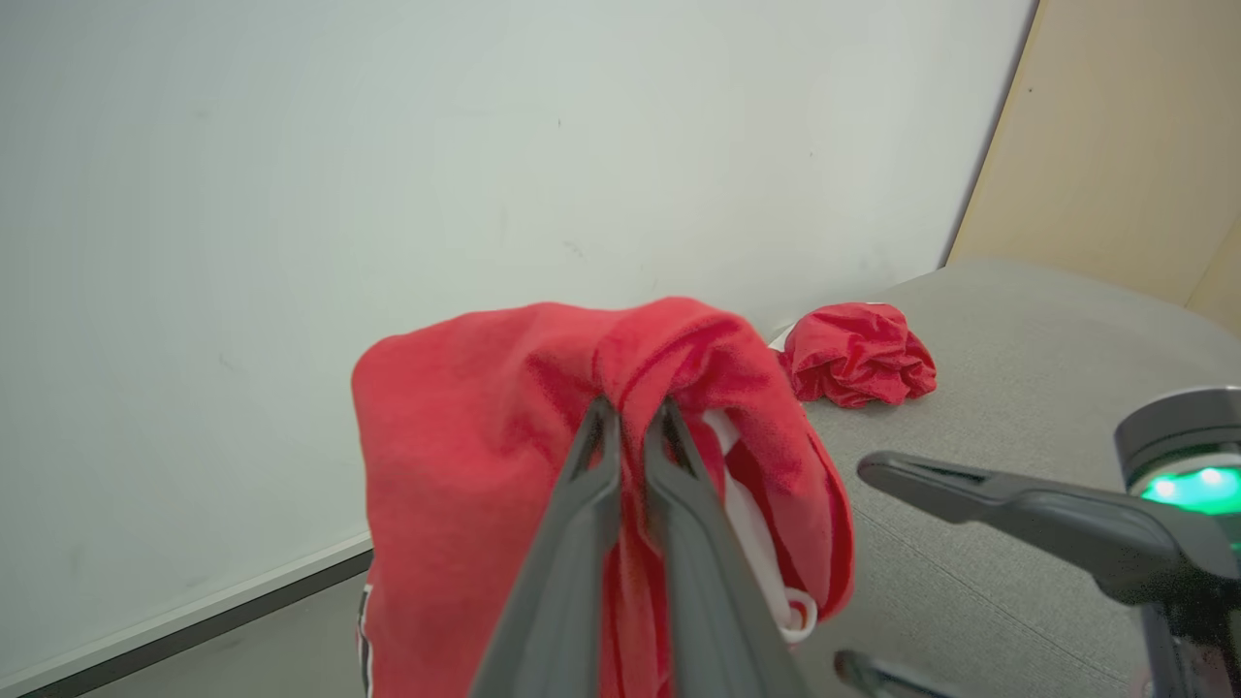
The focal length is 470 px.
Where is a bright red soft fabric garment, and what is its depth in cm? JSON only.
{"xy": [855, 360], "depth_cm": 48.0}
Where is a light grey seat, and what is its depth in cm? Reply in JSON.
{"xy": [1058, 347], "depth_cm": 60.6}
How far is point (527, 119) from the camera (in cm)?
57.0
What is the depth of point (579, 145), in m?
0.623
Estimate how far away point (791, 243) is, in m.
0.993
